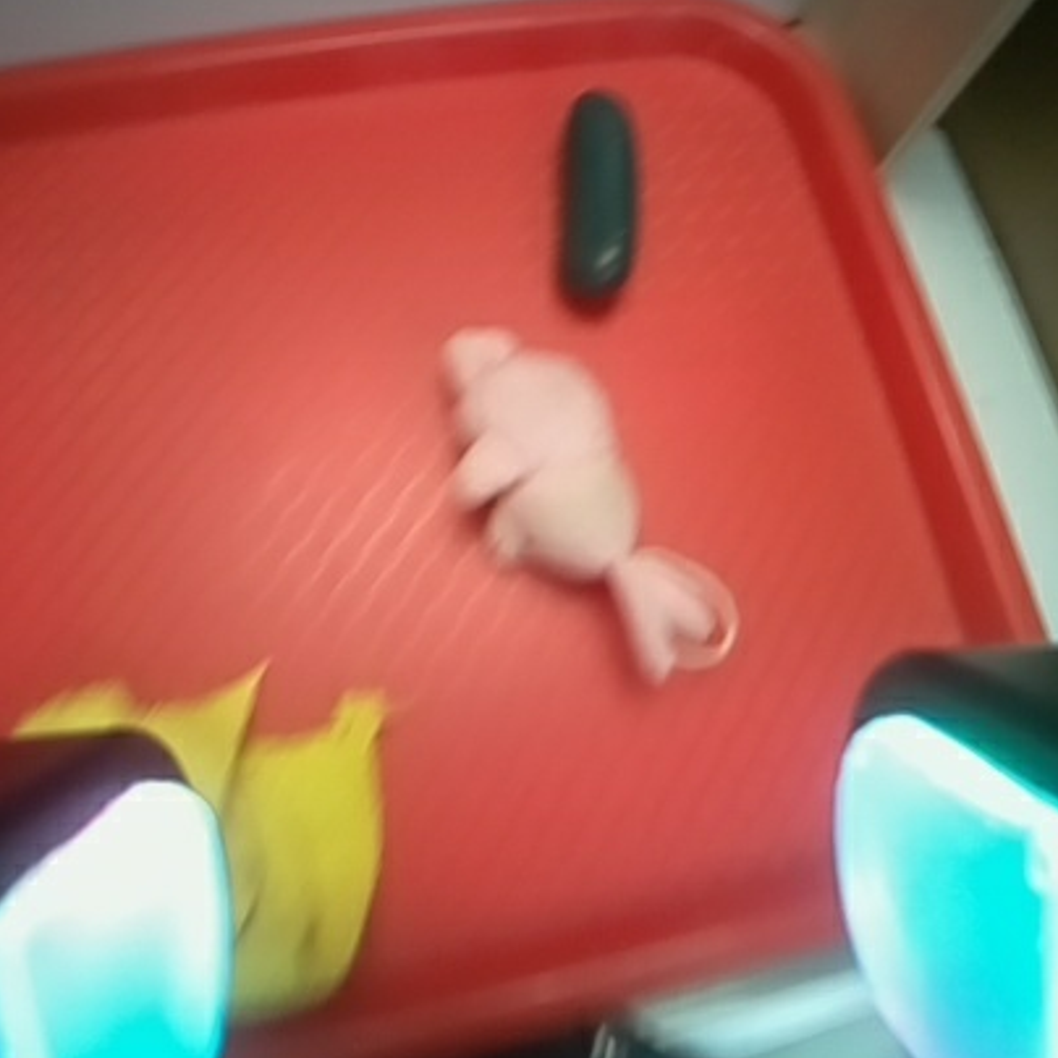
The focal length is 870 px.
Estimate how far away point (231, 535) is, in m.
0.24
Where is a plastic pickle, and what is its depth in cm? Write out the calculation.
Position in the image: (598, 192)
Endpoints: (561, 201), (640, 204)
Size in the image = sqrt((640 - 561)**2 + (204 - 201)**2) = 79 px
Actual size ~ 2.4 cm
Depth = focal length * actual size / size in the image = 870 * 2.4 / 79 = 26.4 cm
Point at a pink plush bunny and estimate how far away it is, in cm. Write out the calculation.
Position in the image: (553, 483)
Endpoints: (459, 331), (669, 675)
Size in the image = sqrt((669 - 459)**2 + (675 - 331)**2) = 403 px
Actual size ~ 11.2 cm
Depth = focal length * actual size / size in the image = 870 * 11.2 / 403 = 24.2 cm
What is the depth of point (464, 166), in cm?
28.5
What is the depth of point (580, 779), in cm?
23.7
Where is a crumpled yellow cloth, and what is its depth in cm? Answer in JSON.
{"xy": [281, 844], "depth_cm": 21.4}
